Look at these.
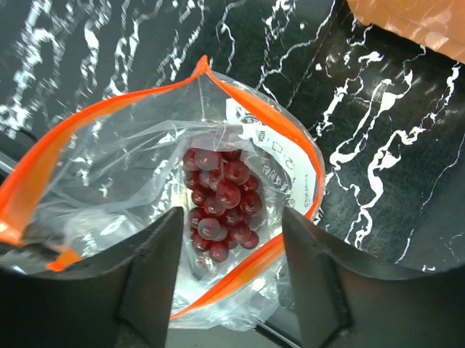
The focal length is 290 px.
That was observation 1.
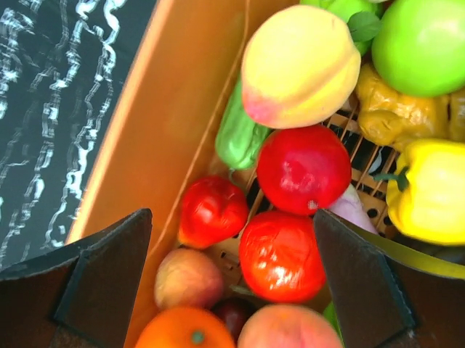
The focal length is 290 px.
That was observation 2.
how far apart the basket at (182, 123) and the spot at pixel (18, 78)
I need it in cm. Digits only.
31.6

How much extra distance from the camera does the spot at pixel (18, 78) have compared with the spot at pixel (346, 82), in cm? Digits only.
19.3

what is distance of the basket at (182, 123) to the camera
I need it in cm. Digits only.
21.3

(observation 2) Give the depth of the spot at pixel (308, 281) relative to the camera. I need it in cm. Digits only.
21.7

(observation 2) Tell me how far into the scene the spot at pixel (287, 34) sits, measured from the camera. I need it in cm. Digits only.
16.9

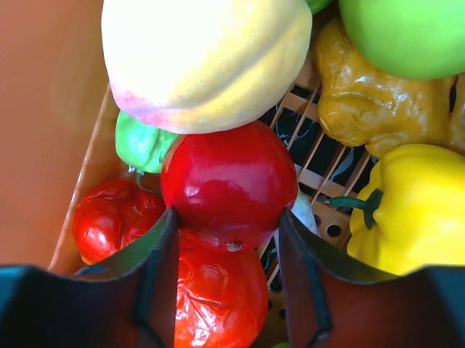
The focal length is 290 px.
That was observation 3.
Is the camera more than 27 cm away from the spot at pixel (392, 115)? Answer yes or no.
no

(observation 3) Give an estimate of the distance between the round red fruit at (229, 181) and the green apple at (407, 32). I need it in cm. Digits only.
9.0

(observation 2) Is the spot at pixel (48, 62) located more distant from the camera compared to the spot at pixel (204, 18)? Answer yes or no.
yes

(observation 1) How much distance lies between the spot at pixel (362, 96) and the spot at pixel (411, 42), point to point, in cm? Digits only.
6.9

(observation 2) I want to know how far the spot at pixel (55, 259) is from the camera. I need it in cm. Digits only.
8.2

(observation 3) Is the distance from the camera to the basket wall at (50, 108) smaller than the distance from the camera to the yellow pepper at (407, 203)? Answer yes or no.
no

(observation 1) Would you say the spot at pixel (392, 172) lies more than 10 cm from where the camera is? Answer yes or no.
yes

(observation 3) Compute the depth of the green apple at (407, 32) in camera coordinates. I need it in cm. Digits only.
10.6

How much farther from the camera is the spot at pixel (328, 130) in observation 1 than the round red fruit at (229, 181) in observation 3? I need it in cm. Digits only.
18.3

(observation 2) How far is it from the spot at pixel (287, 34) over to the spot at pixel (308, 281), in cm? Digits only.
17.4

